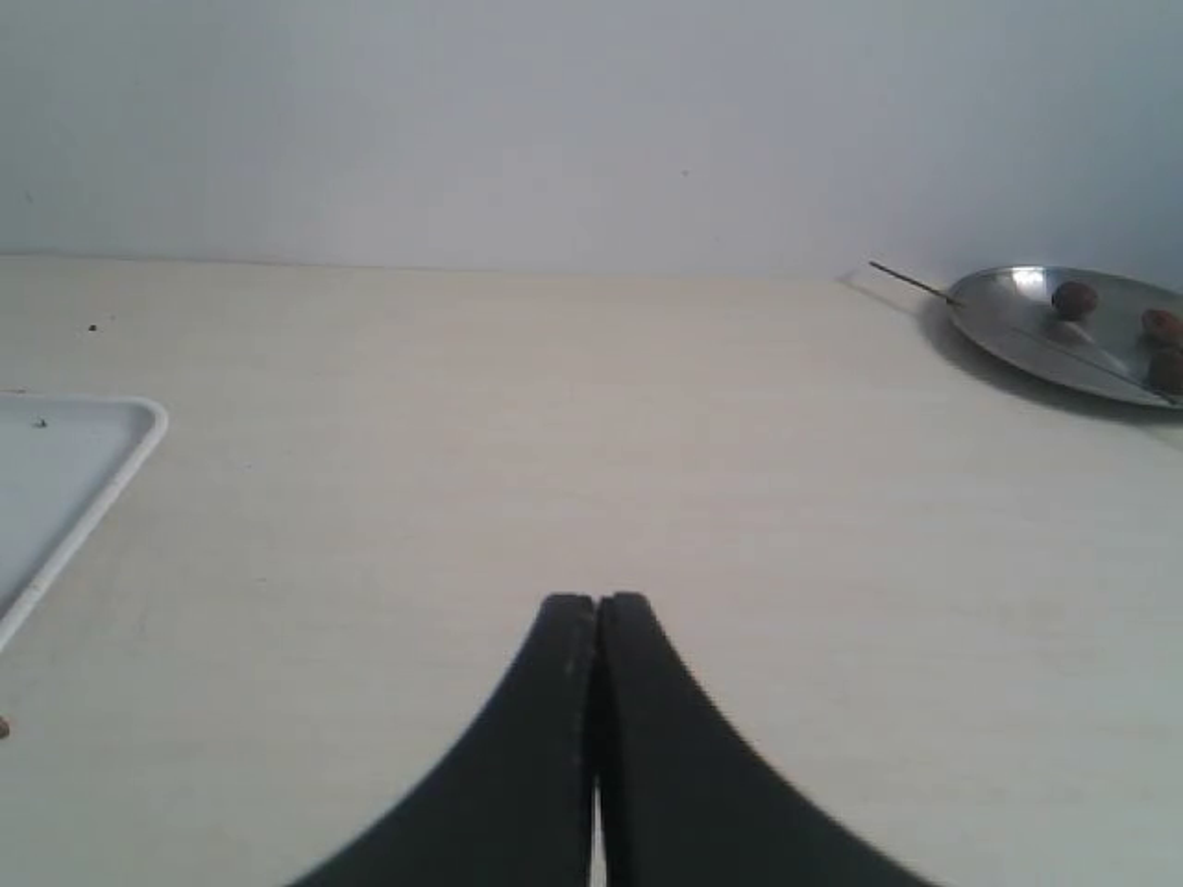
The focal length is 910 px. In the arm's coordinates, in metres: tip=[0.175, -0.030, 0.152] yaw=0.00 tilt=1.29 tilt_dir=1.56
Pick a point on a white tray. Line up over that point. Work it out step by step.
White tray: pixel (71, 451)
Where the gripper would land: below the image
Offset right in the image ~ -0.243 m
Offset up in the image ~ 0.273 m
Image right, in the arm's axes = (cos(yaw), sin(yaw)) = (cos(0.00), sin(0.00)) = (1.000, 0.000)
Image up, in the arm's axes = (-sin(yaw), cos(yaw)) = (0.000, 1.000)
Move = offset right * image right + offset up * image up = -0.243 * (1.000, 0.000) + 0.273 * (0.000, 1.000) = (-0.243, 0.273) m
New position = tip + move = (0.175, -0.030) + (-0.243, 0.273) = (-0.068, 0.243) m
Length of the move = sqrt((-0.243)**2 + 0.273**2) = 0.365 m
Lined up already (within 0.02 m)? 0.365 >= 0.02, so no
